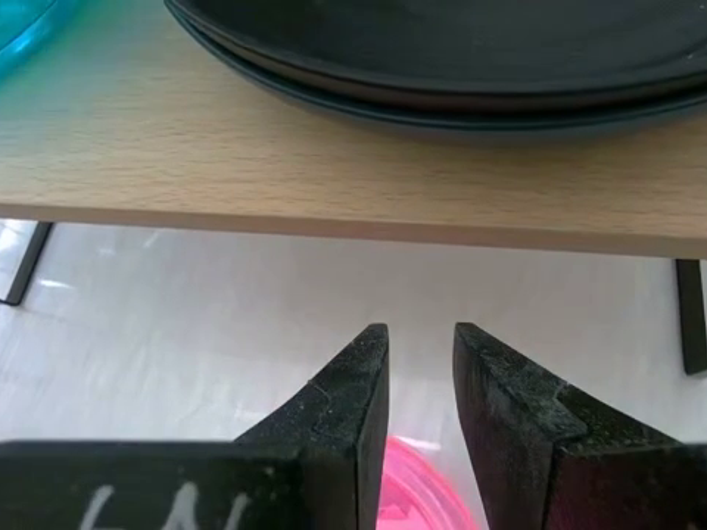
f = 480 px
depth of the surface at (34, 28) ... 162 millimetres
camera range to the surface at (181, 302) ... 297 millimetres
range to the surface at (563, 359) ... 236 millimetres
the surface at (610, 377) z distance from camera ... 228 millimetres
the surface at (617, 421) depth estimate ... 61 millimetres
depth reading for the surface at (215, 318) ... 288 millimetres
distance from the surface at (617, 421) to the surface at (34, 28) ... 199 millimetres
the surface at (623, 298) z distance from camera ... 241 millimetres
